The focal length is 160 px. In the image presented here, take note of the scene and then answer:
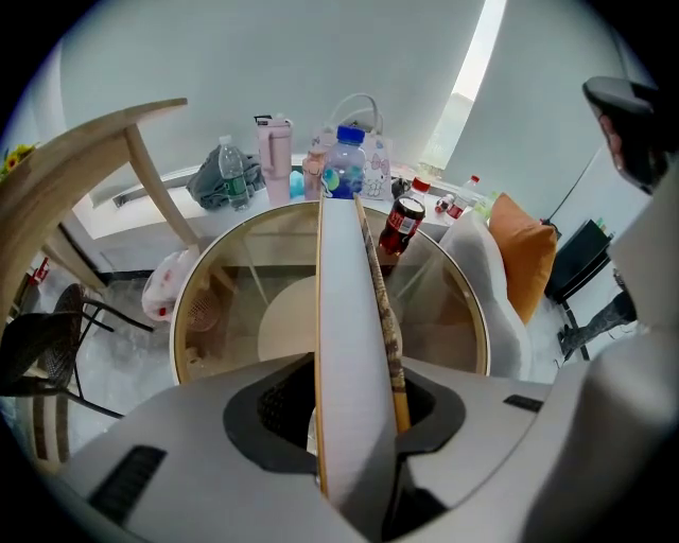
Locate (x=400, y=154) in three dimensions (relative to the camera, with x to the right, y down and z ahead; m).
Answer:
(0.268, -0.547, 0.603)

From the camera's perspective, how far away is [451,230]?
485mm

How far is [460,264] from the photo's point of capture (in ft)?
1.228

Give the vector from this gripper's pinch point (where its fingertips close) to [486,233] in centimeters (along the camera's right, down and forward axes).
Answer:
(38.3, -16.4, 22.9)

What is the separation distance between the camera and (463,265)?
1.201 ft

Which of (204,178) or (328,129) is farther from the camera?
(328,129)

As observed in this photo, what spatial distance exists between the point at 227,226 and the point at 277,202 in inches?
7.81

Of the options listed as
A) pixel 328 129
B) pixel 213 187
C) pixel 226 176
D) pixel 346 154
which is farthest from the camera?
pixel 328 129

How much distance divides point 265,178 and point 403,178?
0.561m

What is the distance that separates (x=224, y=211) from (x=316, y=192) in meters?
0.316

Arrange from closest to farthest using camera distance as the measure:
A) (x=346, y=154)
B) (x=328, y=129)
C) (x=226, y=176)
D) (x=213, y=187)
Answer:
(x=346, y=154) < (x=226, y=176) < (x=213, y=187) < (x=328, y=129)

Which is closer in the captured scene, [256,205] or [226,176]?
[226,176]

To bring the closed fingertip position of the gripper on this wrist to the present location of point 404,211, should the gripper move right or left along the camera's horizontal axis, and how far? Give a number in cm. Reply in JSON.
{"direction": "right", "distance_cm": 10.2}

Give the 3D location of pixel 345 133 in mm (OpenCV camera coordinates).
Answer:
(6, -200, 182)

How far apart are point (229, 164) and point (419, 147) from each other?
0.755m

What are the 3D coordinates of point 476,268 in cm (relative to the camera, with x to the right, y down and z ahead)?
(33.0, -1.4, 32.2)

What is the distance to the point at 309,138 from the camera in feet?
1.627

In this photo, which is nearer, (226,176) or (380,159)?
(226,176)

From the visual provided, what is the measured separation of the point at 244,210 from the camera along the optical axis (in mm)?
456

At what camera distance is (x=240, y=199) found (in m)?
0.417

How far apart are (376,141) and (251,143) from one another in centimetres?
45.1

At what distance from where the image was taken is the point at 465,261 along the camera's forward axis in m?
0.360

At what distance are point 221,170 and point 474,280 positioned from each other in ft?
2.320

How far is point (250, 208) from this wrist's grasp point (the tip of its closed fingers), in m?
0.545

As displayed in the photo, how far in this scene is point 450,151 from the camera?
52.2 cm

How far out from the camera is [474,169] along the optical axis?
1.879ft
